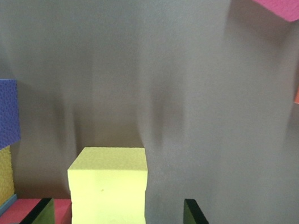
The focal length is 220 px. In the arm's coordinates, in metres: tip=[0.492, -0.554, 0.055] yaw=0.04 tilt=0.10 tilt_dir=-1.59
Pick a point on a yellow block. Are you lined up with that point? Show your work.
Yellow block: pixel (108, 194)
Going straight down, the gripper lands at: (119, 211)
Gap right in the image ≈ -0.007 m
Gap up in the image ≈ 0.015 m
Image right, in the arm's axes = (cos(yaw), sin(yaw)) = (cos(0.04), sin(0.04)) = (0.999, 0.040)
Image up, in the arm's axes = (-sin(yaw), cos(yaw)) = (-0.040, 0.999)
Move = gap right × image right + gap up × image up = -0.007 × (0.999, 0.040) + 0.015 × (-0.040, 0.999) = (-0.008, 0.015) m
Target = tip + move = (0.492, -0.554) + (-0.008, 0.015) = (0.484, -0.539) m
Distance to move = √((-0.008)² + 0.015²) = 0.017 m
Lined up (within 0.02 m)? 0.017 < 0.02, so yes
